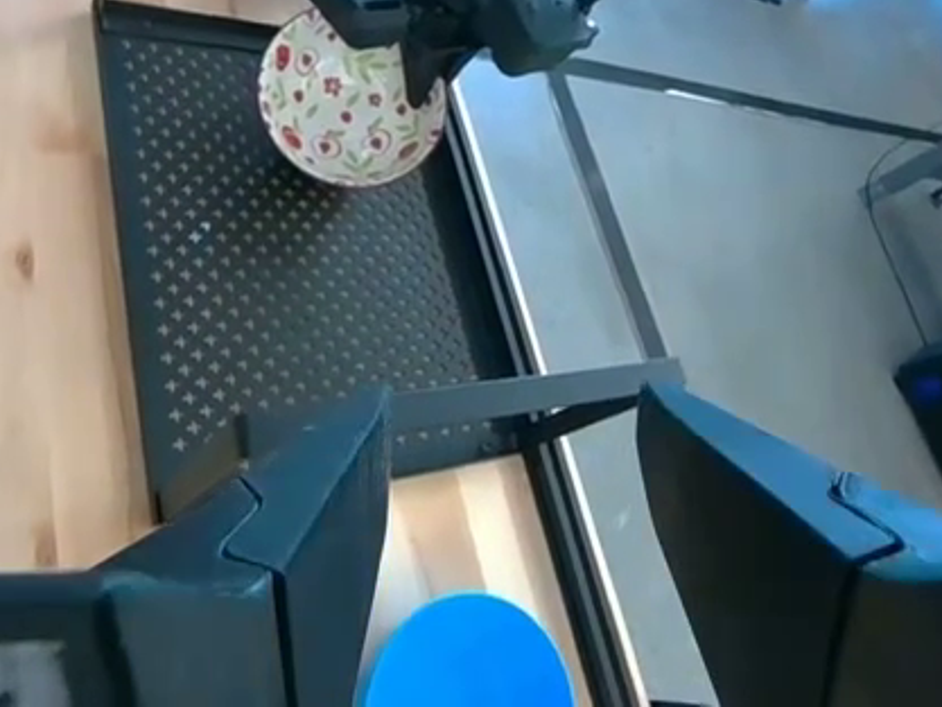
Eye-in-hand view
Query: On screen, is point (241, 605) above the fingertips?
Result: nope
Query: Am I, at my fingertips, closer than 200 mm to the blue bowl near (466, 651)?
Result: nope
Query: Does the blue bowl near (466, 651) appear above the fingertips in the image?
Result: nope
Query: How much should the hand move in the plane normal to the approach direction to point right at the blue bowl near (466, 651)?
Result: left by 9 mm, down by 256 mm
